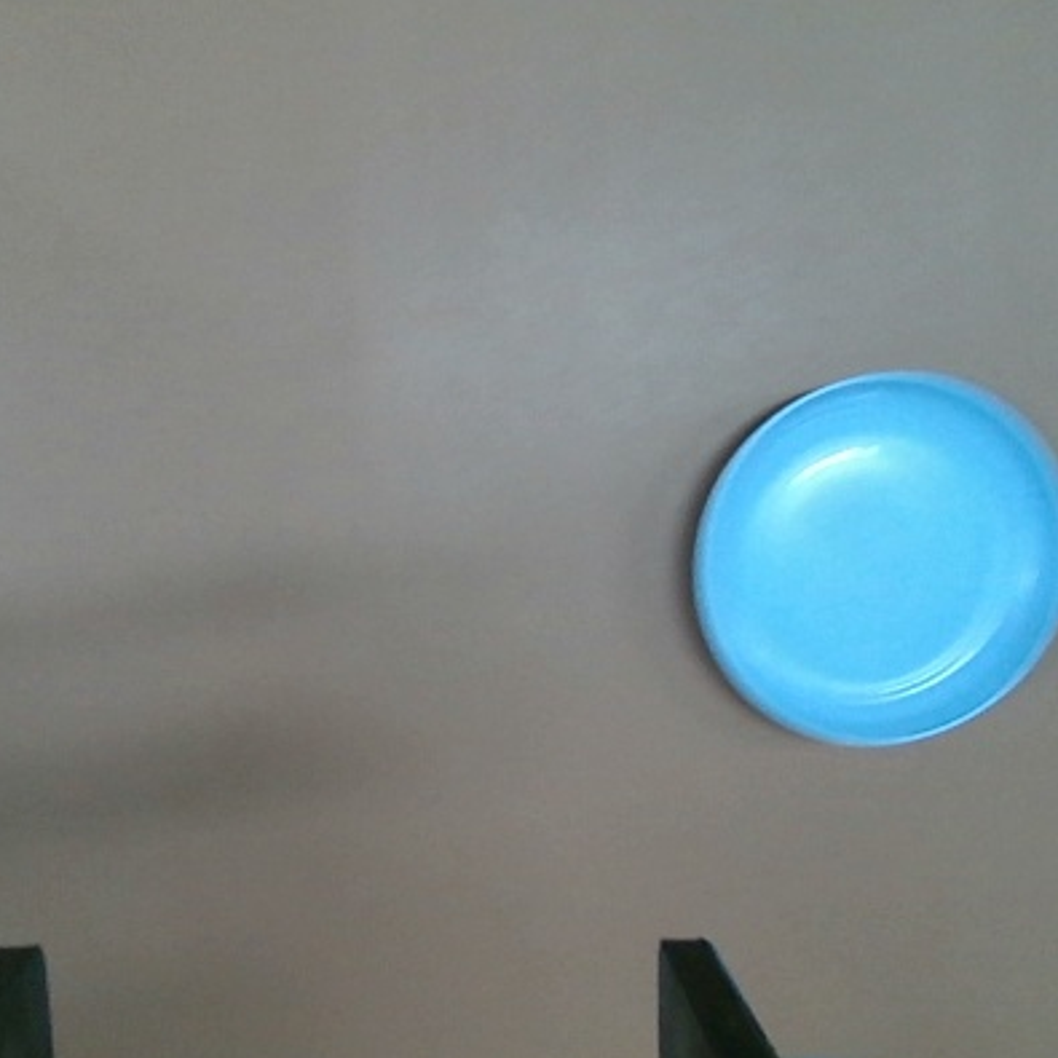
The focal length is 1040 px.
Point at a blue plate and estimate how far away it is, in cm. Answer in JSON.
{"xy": [885, 563], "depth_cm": 55.9}
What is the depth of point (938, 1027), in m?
0.603
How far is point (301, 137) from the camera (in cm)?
53.5
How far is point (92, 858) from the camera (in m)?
0.590
